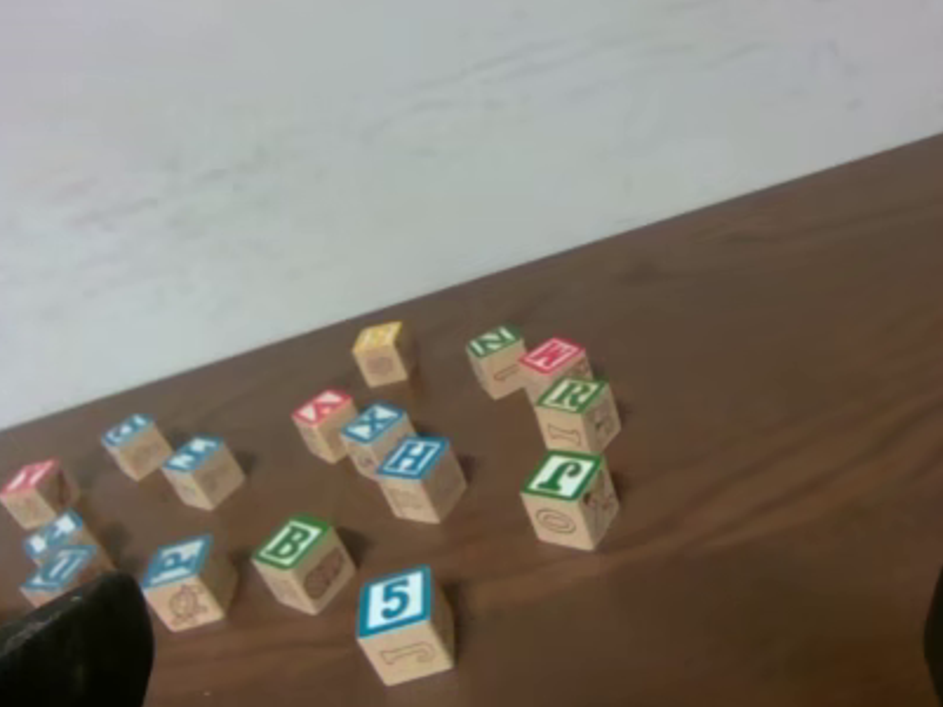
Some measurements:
If the robot picked up the block at (x=405, y=625), would it need to carry it left or right to reach the cube at (x=567, y=492)?
Answer:
right
The block at (x=405, y=625) won't move. To reach it, does the cube at (x=567, y=492) go up or down in the image?
Answer:
down
Would the fingertips end up short of the cube at (x=567, y=492) if the gripper moved forward exactly 20 in? Yes or no?
Answer:
no
